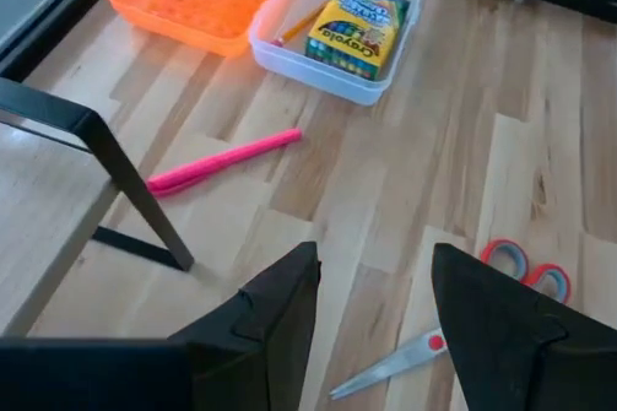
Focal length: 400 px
After a quarter turn counterclockwise, is the pink-red marker at (223, 163) below or above the red-handled scissors at (412, 355)?
below
Is the pink-red marker at (223, 163) in the direction the gripper goes when it moves right in the camera image?
no
After a left-right mirror of this image, would the red-handled scissors at (412, 355) sit in the right or left half?
left
